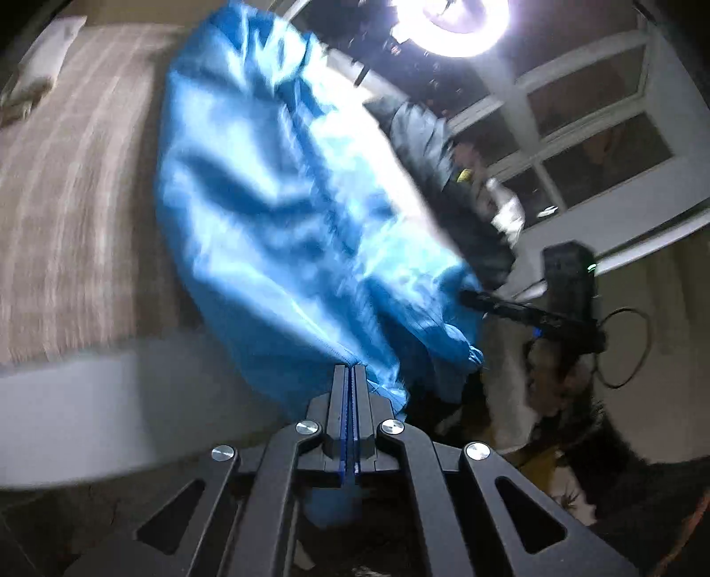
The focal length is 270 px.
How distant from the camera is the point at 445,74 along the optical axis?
2.051ft

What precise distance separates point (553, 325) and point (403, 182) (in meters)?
0.42

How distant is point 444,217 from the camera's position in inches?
20.39

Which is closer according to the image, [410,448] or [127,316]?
[410,448]

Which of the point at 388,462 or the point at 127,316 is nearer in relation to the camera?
the point at 388,462

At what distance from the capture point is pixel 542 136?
952mm

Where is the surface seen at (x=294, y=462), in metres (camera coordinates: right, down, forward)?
(-0.016, 0.045, 0.063)

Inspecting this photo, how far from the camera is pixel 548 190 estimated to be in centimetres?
131.8

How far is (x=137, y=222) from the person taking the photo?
169 mm

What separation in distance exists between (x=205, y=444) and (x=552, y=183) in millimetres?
1959

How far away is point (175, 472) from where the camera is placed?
0.437 ft

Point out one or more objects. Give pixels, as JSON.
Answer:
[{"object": "beige striped cloth", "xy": [66, 212]}, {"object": "folded pale garment", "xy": [40, 76]}, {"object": "bright lamp", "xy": [451, 18]}, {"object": "bright blue jacket", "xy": [275, 212]}]

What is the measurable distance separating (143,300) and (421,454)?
203 mm

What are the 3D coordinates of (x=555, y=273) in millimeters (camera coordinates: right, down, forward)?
(173, -21, 185)

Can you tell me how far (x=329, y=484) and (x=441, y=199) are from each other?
52.7cm

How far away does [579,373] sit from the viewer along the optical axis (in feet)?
0.55

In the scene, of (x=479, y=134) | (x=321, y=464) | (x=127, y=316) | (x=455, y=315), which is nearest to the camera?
(x=321, y=464)

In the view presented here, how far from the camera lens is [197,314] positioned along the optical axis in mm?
189
